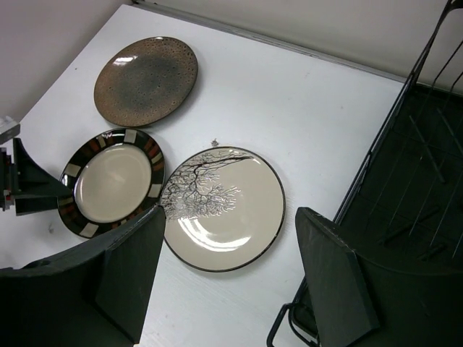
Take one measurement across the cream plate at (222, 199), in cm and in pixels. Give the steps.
Actual size ≈ 21.2 cm
Edges: (216, 147), (231, 269)
Apparent size = √((231 − 216)² + (269 − 147)²) = 123 px
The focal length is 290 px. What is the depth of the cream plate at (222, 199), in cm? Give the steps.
Distance from the camera = focal length × actual size ÷ apparent size = 290 × 21.2 ÷ 123 = 50.0 cm
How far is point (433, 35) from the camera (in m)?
0.359
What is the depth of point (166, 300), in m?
0.448
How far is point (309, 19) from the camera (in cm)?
53.5
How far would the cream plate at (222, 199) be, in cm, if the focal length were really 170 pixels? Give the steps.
Distance from the camera = focal length × actual size ÷ apparent size = 170 × 21.2 ÷ 123 = 29.3 cm
